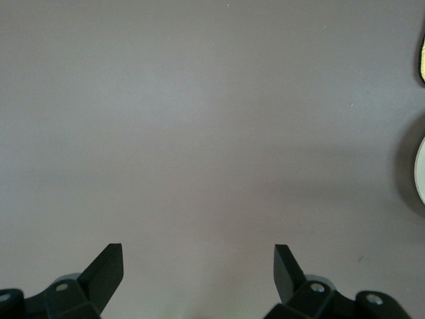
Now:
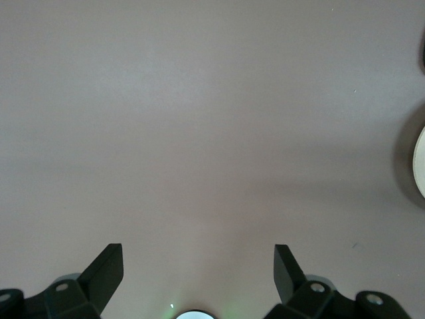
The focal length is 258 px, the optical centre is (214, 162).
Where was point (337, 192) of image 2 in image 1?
[338, 204]
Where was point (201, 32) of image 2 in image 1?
[200, 52]
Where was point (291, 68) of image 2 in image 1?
[288, 84]
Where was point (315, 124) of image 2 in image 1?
[314, 137]
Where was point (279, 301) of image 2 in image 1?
on the gripper
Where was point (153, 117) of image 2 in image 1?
[155, 134]
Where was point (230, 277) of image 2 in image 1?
[234, 290]
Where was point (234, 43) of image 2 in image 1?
[232, 61]
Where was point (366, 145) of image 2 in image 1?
[366, 157]
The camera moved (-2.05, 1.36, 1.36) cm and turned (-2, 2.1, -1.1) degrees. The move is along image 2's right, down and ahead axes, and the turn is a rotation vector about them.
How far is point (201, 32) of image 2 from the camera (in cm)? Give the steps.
Match in image 1: (200, 52)
Lens distortion: small
Corrected for the turn = (200, 52) rotated by (2, -2.1, 1.1) degrees = (192, 41)
Disparity in x = 192 - 201 = -9 px, too small to triangulate
Estimated depth: about 57.6 cm
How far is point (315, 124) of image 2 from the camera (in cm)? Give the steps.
Match in image 1: (314, 137)
Lens distortion: small
Corrected for the turn = (314, 137) rotated by (2, -2.1, 1.1) degrees = (304, 130)
Disparity in x = 304 - 315 = -11 px
Pixels from centre = 304 - 214 = 90 px
Depth = (focal length * move right - pixels from centre * move ahead) / disparity = (258 * (-2.05) - 90 * 1.36) / (-11) = (-528.9 - 122.4) / (-11) = -651.3 / (-11) = 59.2 cm
